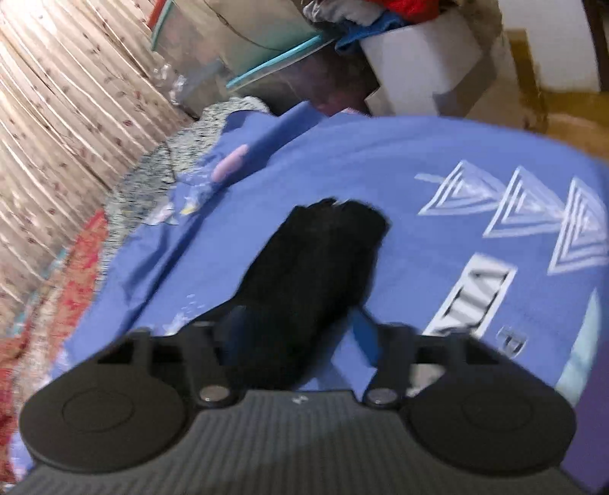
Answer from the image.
<question>Which one is more distant from the lens: the speckled cloth at (160, 171) or the white box at (419, 69)?</question>
<answer>the speckled cloth</answer>
<question>So how far away from us is the sheet at (438, 152) in this picture?</question>
<answer>roughly 26.2 centimetres</answer>
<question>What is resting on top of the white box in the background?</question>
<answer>A pile of coloured fabric items, including red and blue ones, is resting on the white box.</answer>
<question>How far is it from pixel (466, 90) over to the speckled cloth at (160, 171)?</question>
<answer>roughly 68.0 centimetres</answer>
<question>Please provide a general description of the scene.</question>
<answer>A dark gripper extends over a blue printed sheet, on which a black piece of fabric lies. Behind the sheet are storage containers and a white box, while a pale, patterned curtain hangs on the left. Speckled grey and red patterned cloths are also visible along the left side.</answer>
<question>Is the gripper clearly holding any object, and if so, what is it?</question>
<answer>No, the gripper's fingers are apart and it is not clearly holding any object.</answer>
